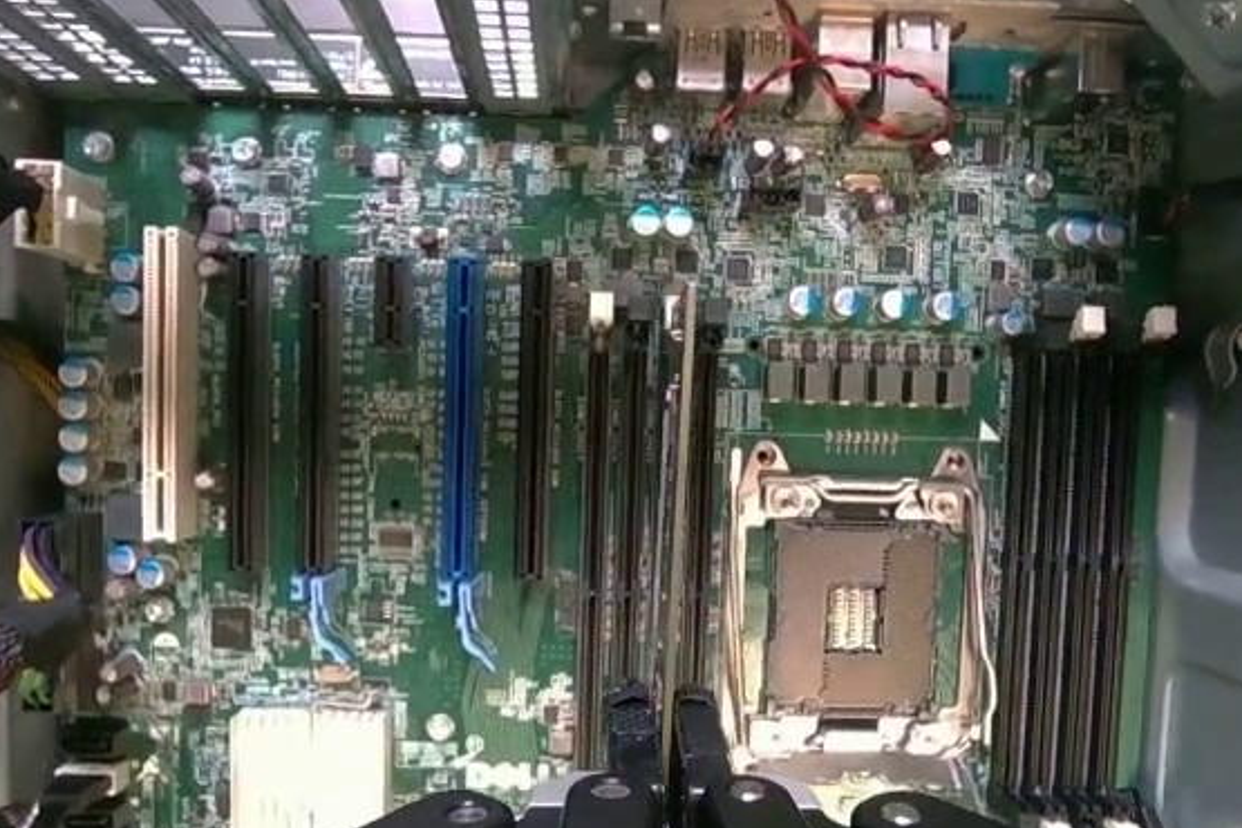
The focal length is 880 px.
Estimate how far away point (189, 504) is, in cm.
24.5
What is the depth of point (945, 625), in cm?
26.0
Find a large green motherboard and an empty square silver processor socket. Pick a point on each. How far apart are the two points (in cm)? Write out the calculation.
Large green motherboard: pixel (394, 215), depth ≈ 25.1 cm
Empty square silver processor socket: pixel (853, 609), depth ≈ 25.8 cm
Gap across the image ≈ 17.5 cm
Depth gap = 25.8 − 25.1 = 0.7 cm
Distance = √(gap across the image² + depth gap²) = √(17.5² + 0.7²) = 17.5 cm
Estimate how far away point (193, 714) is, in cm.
25.7
